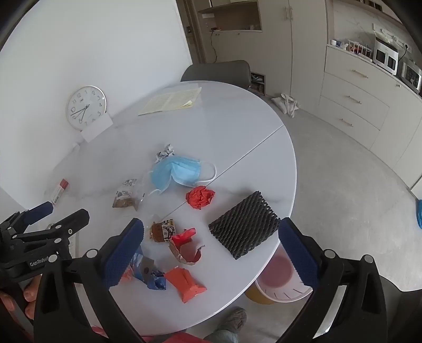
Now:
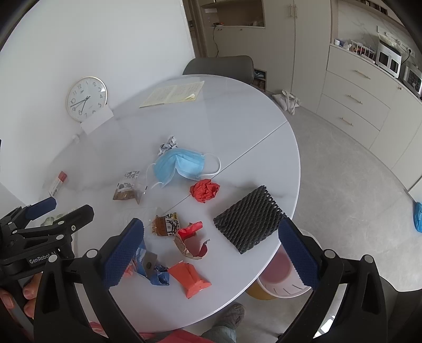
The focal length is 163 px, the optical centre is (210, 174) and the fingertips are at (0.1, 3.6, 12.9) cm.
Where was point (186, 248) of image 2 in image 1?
[180, 254]
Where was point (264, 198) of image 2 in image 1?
[259, 204]
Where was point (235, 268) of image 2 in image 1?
[230, 273]
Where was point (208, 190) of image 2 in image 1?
[203, 197]
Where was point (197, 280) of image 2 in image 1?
[192, 284]
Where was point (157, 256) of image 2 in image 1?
[153, 261]
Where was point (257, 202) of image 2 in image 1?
[251, 208]
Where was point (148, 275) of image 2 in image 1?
[145, 280]
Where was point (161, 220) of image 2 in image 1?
[158, 227]
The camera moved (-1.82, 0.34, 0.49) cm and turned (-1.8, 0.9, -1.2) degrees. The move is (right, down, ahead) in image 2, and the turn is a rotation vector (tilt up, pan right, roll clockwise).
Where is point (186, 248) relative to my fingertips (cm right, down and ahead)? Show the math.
Match in image 1: (180, 254)
Lens distortion: too large to triangulate
Estimated depth ≈ 24.3 cm
Right of the camera ≈ -3.9 cm
Down from the camera ≈ 12.2 cm
Offset = (right, down, depth) − fingertips = (-3.9, 12.2, 24.3) − (0.1, 3.6, 12.9) = (-4.0, 8.6, 11.4) cm
Between the fingers? no
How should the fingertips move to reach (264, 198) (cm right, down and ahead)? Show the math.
Match in image 1: (259, 204)
Lens distortion: small
With the camera's turn undone = (259, 204) rotated by (1.8, -0.9, 1.2) degrees = (255, 200)
Parallax in x = 255 − 264 = -9 px, too small to triangulate
Estimated depth ≈ 33.4 cm
Right of the camera ≈ 11.7 cm
Down from the camera ≈ 5.3 cm
Offset = (right, down, depth) − fingertips = (11.7, 5.3, 33.4) − (0.1, 3.6, 12.9) = (11.6, 1.7, 20.5) cm
Between the fingers? no
